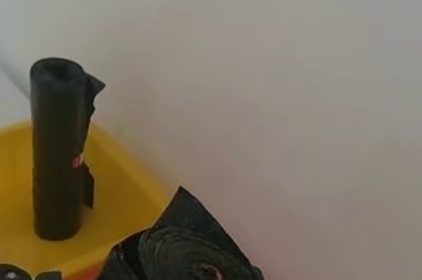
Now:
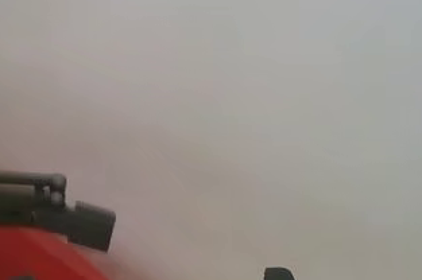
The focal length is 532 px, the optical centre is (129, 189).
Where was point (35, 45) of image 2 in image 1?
[297, 106]
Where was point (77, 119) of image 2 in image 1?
[334, 197]
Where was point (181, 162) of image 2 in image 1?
out of view
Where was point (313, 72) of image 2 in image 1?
out of view
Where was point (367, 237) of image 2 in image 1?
out of view
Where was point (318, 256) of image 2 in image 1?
out of view
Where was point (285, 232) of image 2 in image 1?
out of view
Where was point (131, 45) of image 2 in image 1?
out of view
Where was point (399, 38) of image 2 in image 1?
out of view
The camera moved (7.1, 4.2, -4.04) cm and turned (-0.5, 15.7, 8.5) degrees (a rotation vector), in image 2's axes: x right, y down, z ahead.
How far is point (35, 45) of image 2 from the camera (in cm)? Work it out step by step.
In image 1: (297, 106)
Lens distortion: small
Corrected for the turn = (297, 106) rotated by (0.5, -15.7, -8.5) degrees = (133, 93)
Parallax in x = 133 - 35 = 98 px
Pixels from centre = 133 - 129 = 4 px
Depth = (focal length * move right - pixels from centre * move ahead) / parallax = (532 * 7.1 - 4 * (-4.04)) / 98 = (3777.2 - (-16.16)) / 98 = 3793.36 / 98 = 38.7 cm
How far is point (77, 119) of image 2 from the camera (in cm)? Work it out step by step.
In image 1: (334, 197)
Lens distortion: small
Corrected for the turn = (334, 197) rotated by (0.5, -15.7, -8.5) degrees = (178, 174)
Parallax in x = 178 - 77 = 101 px
Pixels from centre = 178 - 129 = 49 px
Depth = (focal length * move right - pixels from centre * move ahead) / parallax = (532 * 7.1 - 49 * (-4.04)) / 101 = (3777.2 - (-197.96)) / 101 = 3975.16 / 101 = 39.4 cm
